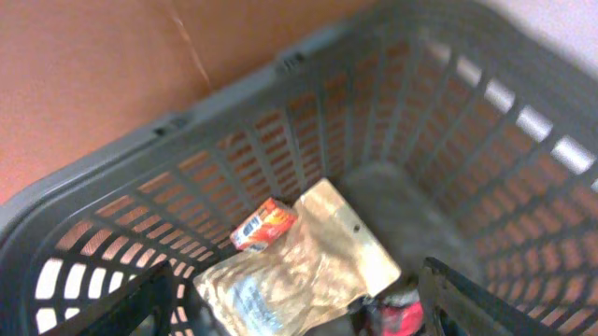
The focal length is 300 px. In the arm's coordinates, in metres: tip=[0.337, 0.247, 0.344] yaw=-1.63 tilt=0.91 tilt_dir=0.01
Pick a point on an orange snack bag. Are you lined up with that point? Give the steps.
Orange snack bag: at (273, 218)
Where the gripper would land if it went straight down: (319, 305)
Gap right in the image: about -0.053 m
Gap up in the image: about 0.093 m
Image right, in the arm's axes = (cos(yaw), sin(yaw)) = (cos(-1.63), sin(-1.63)) = (-0.059, -0.998)
Image up, in the arm's axes = (-sin(yaw), cos(yaw)) = (0.998, -0.059)
Move = gap right * image right + gap up * image up = -0.053 * (-0.059, -0.998) + 0.093 * (0.998, -0.059) = (0.096, 0.047) m
Goal = tip + move = (0.337, 0.247) + (0.096, 0.047) = (0.433, 0.294) m
Distance to move = sqrt(0.096^2 + 0.047^2) = 0.107 m
Lined up (within 0.02 m)? 0.107 >= 0.02, so no
